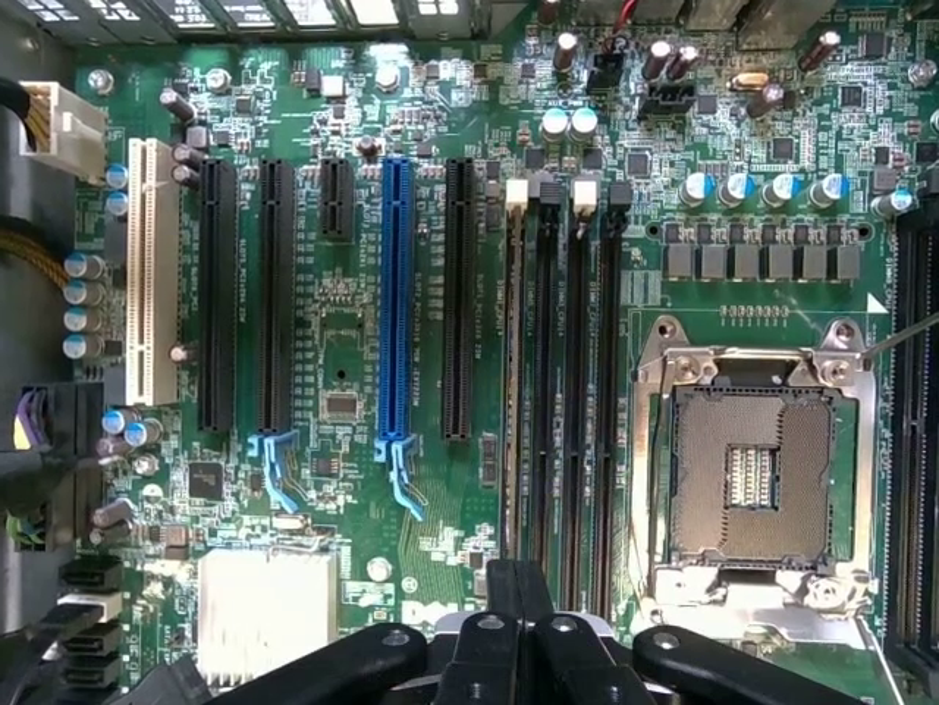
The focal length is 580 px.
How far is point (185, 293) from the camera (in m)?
0.198
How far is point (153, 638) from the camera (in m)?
0.201
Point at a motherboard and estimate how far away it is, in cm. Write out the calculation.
Position in the image: (539, 293)
Endpoints: (66, 338), (913, 353)
Span in the image = √((913 - 66)² + (353 - 338)²) = 847 px
True span ≈ 27.4 cm
Depth = focal length × true span / span in the image = 580 × 27.4 / 847 = 18.8 cm
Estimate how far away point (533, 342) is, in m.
0.191
